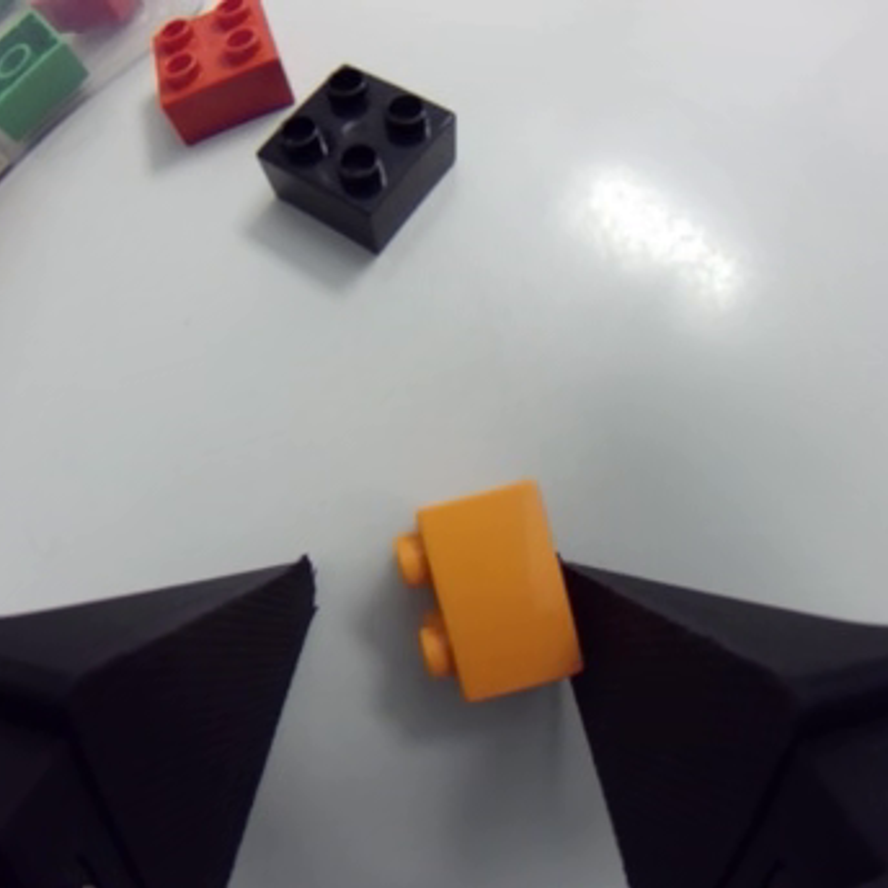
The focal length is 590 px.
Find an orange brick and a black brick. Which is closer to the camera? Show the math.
Orange brick: at (494, 592), depth: about 8.7 cm
Black brick: at (360, 151), depth: about 10.9 cm
Compare the depths: 8.7 < 10.9
Answer: orange brick
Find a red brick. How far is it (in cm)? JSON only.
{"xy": [223, 63], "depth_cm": 11.8}
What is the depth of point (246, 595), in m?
0.078
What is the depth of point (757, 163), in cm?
12.9
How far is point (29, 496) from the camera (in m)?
0.121
